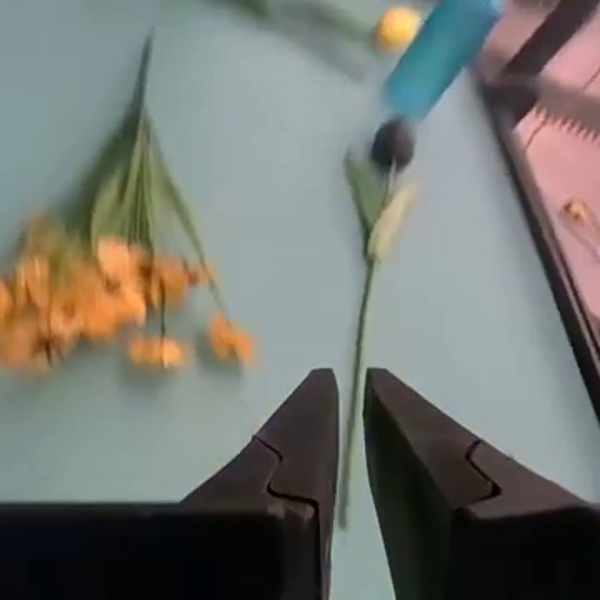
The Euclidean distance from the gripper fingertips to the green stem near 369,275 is 27.2 cm.
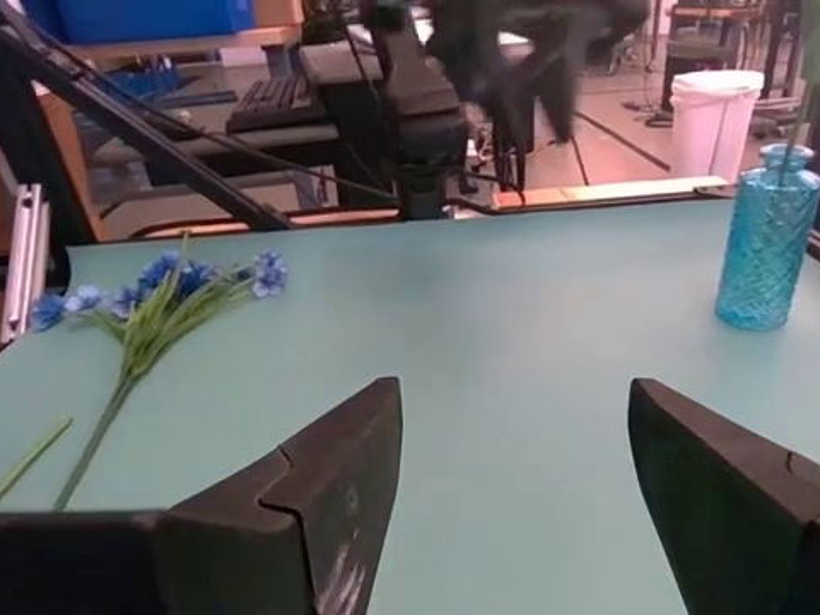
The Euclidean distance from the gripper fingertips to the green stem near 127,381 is 40.1 cm.
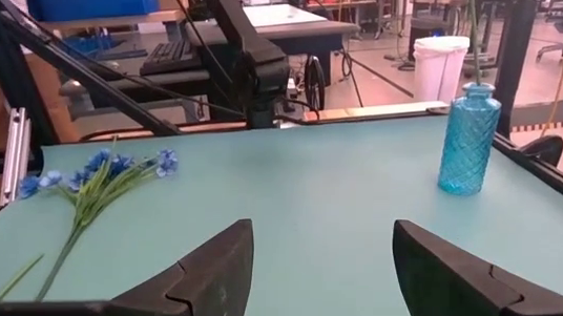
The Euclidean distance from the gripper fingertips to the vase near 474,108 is 35.4 cm.
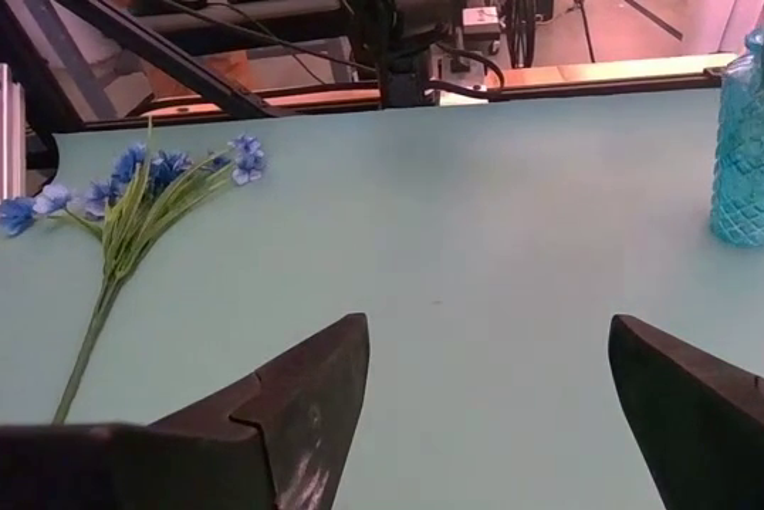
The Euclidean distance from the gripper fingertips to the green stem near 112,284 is 34.0 cm.
